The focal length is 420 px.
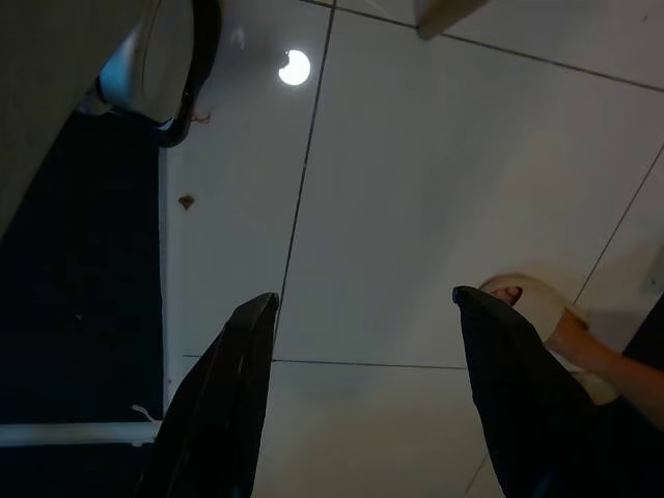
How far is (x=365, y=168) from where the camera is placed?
614mm

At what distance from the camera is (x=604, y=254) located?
0.741 meters

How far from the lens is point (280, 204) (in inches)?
24.48

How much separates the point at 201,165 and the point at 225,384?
0.551 m

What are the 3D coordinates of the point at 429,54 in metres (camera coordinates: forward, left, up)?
(0.554, -0.128, 0.249)

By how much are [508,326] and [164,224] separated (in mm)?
586

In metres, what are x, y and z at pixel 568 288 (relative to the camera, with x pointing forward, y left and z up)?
(0.755, -0.424, -0.082)

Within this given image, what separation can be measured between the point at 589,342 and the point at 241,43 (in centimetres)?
74.9

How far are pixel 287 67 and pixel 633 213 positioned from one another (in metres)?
0.624

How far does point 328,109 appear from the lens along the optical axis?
22.60 inches

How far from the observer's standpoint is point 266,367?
95mm

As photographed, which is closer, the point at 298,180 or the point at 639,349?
the point at 298,180

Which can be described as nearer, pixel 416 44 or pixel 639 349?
pixel 416 44

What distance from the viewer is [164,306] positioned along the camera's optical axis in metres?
0.658

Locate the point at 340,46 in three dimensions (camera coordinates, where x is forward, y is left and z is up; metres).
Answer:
(0.543, -0.011, 0.255)

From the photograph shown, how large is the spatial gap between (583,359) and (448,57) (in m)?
0.572

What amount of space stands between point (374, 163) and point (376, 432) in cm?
54.8

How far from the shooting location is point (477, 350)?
0.316 feet

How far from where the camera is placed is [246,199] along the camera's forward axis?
613 millimetres

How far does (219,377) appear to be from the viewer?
74 millimetres
